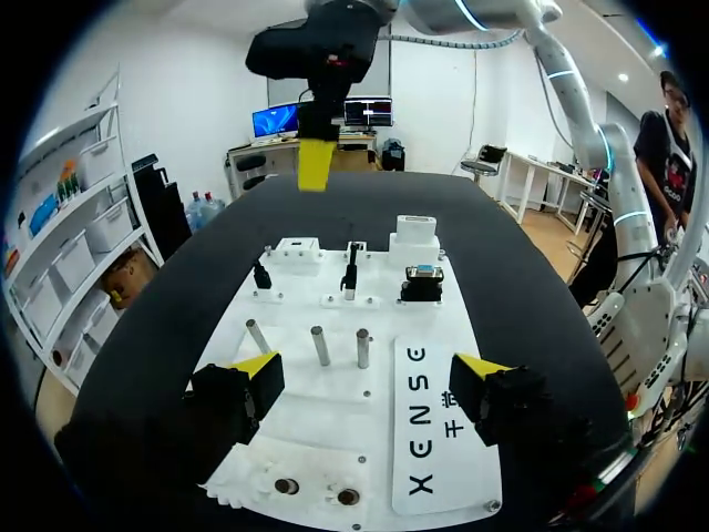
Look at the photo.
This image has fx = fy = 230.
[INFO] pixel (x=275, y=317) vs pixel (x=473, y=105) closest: Pixel (x=275, y=317).
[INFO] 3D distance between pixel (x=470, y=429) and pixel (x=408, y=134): 122.7 inches.
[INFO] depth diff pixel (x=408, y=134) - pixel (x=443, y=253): 90.2 inches.
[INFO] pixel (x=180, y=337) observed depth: 7.5 inches.
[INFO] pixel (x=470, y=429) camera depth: 4.8 inches.
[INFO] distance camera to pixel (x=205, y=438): 1.7 inches.
